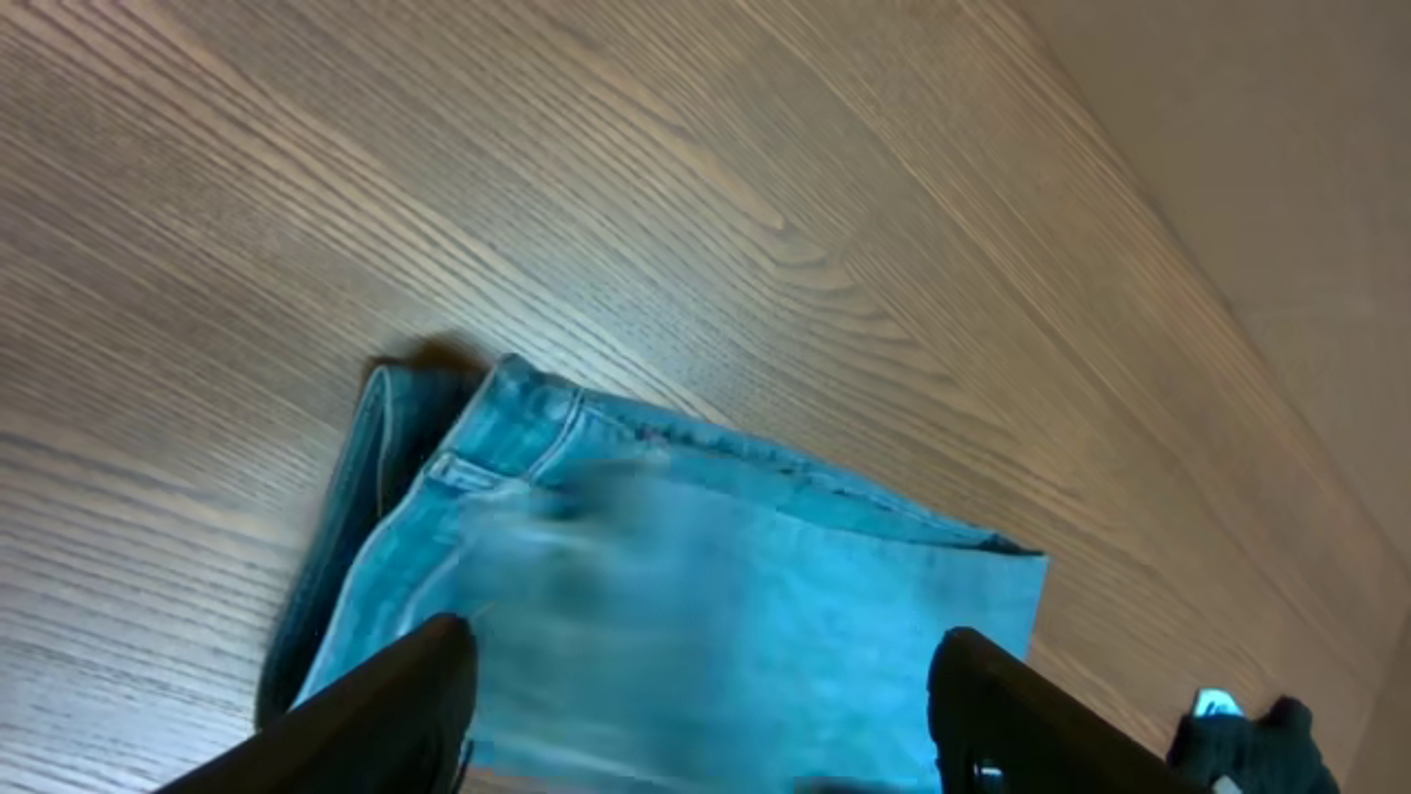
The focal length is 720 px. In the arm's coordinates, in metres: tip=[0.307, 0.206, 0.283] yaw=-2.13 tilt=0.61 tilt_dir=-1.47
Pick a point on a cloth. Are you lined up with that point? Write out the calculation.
Cloth: pixel (713, 596)
Where the gripper would land if lowered straight down: (416, 415)
Error right in the picture ≈ 0.162 m
Error up in the picture ≈ -0.115 m
Picture right, in the arm's axes = (cos(yaw), sin(yaw)) = (cos(-2.13), sin(-2.13)) = (-0.531, -0.848)
Picture up, in the arm's axes = (-sin(yaw), cos(yaw)) = (0.848, -0.531)
Move = error right × picture right + error up × picture up = 0.162 × (-0.531, -0.848) + (-0.115) × (0.848, -0.531) = (-0.184, -0.076) m
Goal = tip + move = (0.307, 0.206) + (-0.184, -0.076) = (0.123, 0.130) m
Length of the move = √((-0.184)² + (-0.076)²) = 0.199 m
Lined up (within 0.02 m)? 0.199 ≥ 0.02, so no
